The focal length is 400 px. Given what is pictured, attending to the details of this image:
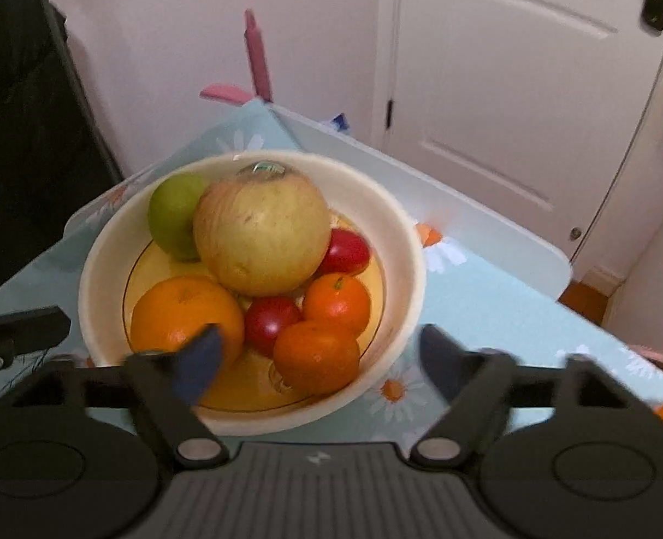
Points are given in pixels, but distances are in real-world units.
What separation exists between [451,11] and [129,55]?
83.9cm

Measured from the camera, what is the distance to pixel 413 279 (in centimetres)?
21.6

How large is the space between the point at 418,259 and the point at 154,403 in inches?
6.90

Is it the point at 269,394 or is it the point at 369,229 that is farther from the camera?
the point at 369,229

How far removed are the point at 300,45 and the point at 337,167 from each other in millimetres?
818

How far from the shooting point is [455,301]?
0.805 feet

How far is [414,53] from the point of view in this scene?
109.1 centimetres

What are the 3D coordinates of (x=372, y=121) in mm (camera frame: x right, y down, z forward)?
(149, -521, 1368)

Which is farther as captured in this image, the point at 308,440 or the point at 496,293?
the point at 496,293

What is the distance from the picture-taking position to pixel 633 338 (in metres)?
0.77

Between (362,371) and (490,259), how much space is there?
129 mm

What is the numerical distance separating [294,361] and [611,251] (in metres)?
1.24

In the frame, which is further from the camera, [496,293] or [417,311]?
[496,293]

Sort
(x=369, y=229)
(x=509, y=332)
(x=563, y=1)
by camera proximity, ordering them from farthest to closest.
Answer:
(x=563, y=1) > (x=369, y=229) > (x=509, y=332)

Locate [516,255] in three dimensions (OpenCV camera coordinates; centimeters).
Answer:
(11.9, -0.8, 24.3)

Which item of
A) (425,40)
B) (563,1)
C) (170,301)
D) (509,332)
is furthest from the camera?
(425,40)

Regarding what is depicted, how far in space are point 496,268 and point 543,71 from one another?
90.9 centimetres

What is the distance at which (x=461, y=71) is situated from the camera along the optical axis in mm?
1032

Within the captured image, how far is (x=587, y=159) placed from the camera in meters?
0.93

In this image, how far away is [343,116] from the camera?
1232 millimetres

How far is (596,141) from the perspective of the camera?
2.890ft

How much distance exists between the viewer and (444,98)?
3.722ft

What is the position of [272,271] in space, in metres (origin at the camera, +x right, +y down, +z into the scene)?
(-0.027, 0.001, 0.188)
